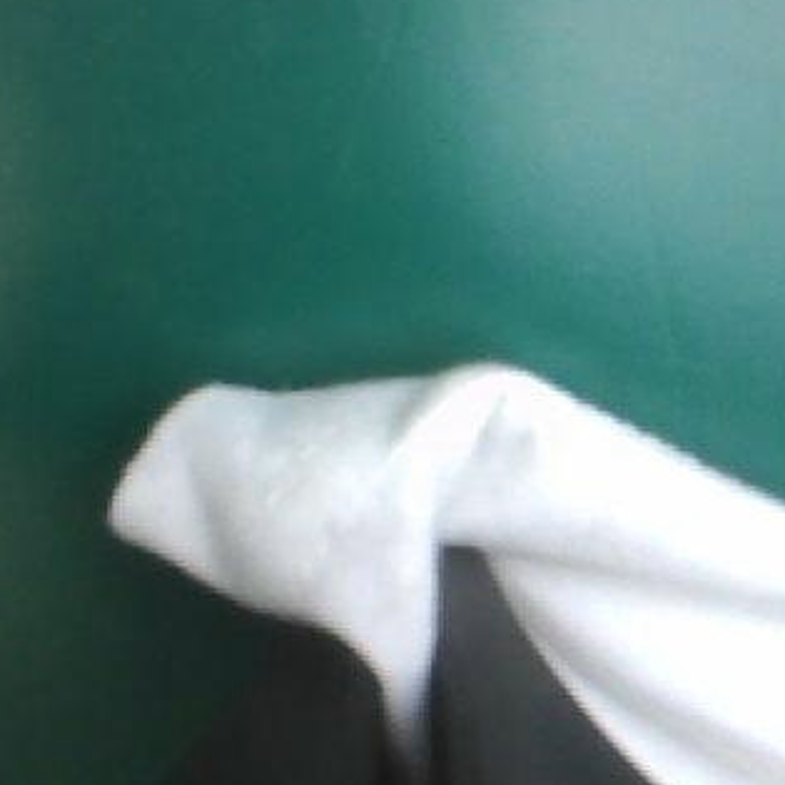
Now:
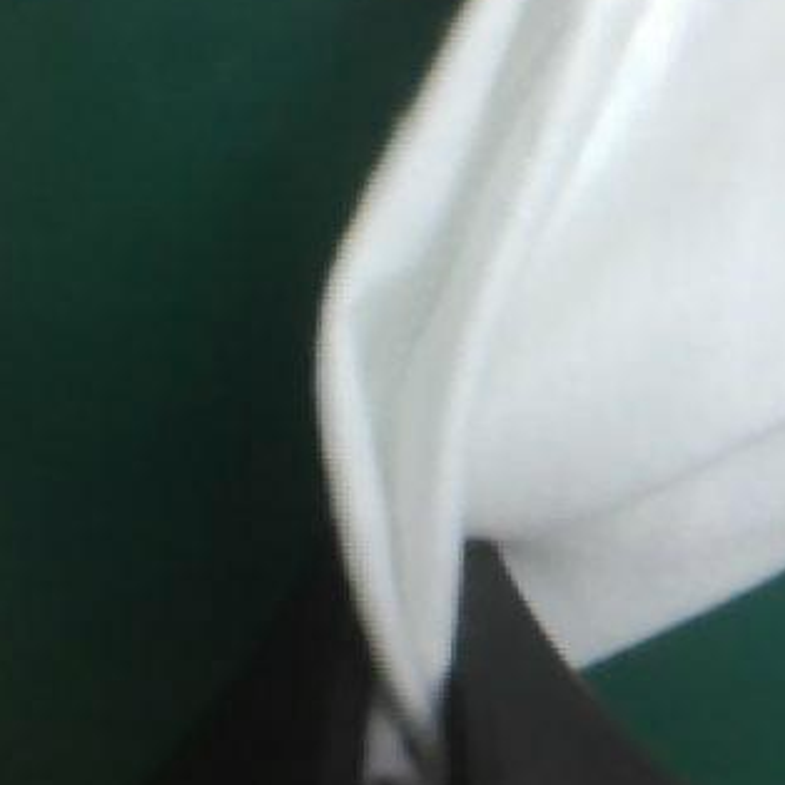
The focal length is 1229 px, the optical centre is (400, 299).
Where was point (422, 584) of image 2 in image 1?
moved
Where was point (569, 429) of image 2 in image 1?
out of view
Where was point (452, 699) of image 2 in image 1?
on the gripper
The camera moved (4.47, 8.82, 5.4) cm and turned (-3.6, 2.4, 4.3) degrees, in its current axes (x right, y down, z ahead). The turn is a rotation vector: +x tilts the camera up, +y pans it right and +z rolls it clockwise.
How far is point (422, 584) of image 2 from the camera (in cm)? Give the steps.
Same point in image 1: it moved, so can't triangulate
Depth ≈ 9.9 cm
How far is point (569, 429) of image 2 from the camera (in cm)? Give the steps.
Same point in image 1: out of view, so can't triangulate
Depth ≈ 10.8 cm
